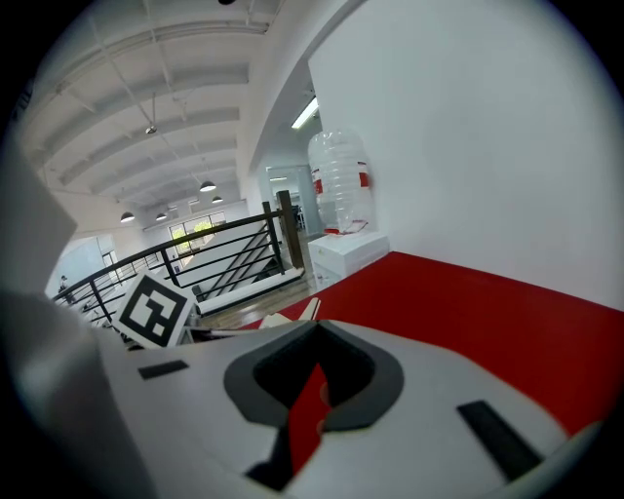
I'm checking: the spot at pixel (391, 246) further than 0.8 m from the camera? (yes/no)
No.
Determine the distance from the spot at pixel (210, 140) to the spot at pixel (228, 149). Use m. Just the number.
0.67
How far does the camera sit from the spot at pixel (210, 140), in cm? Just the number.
329
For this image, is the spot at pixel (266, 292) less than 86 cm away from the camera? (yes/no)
No.
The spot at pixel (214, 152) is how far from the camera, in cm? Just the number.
371
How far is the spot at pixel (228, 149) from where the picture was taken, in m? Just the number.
3.85
